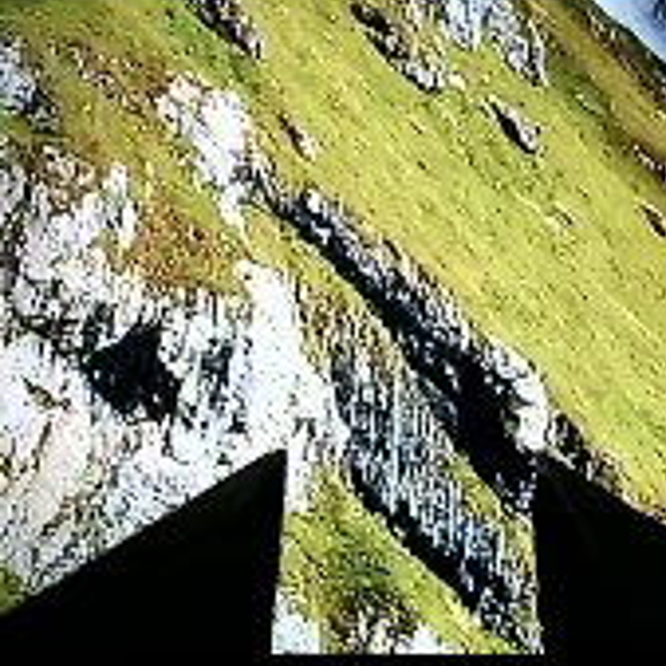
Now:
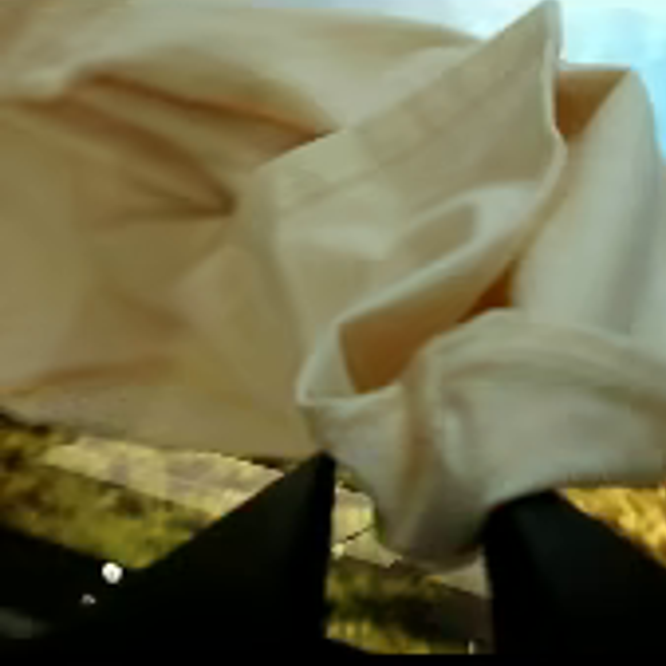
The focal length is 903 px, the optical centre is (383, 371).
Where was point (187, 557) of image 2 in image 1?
on the gripper
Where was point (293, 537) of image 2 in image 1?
on the gripper
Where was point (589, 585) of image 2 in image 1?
on the gripper
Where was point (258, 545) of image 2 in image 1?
on the gripper
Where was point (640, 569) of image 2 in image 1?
on the gripper
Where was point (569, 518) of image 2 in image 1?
on the gripper
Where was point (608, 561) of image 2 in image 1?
on the gripper
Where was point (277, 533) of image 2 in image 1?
on the gripper
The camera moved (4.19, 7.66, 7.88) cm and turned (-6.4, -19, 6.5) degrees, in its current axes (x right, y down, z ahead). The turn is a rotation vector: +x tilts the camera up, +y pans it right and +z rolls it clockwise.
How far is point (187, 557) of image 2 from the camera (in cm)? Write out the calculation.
Same point in image 1: it moves with the camera, so can't triangulate
Depth ≈ 11.9 cm
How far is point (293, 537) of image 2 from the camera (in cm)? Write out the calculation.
Same point in image 1: it moves with the camera, so can't triangulate
Depth ≈ 12.9 cm
